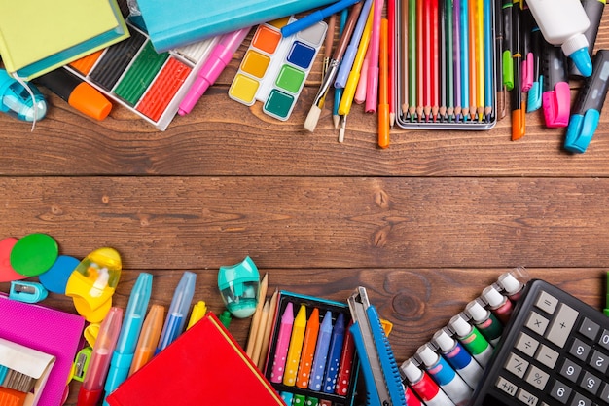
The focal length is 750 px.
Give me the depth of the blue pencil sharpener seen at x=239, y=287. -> ~65.4 centimetres
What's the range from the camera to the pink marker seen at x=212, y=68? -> ~66.6 centimetres
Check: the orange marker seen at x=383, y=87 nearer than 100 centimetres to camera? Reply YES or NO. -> YES
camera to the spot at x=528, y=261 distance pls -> ~68.4 centimetres
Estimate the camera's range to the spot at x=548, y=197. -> ~68.9 centimetres
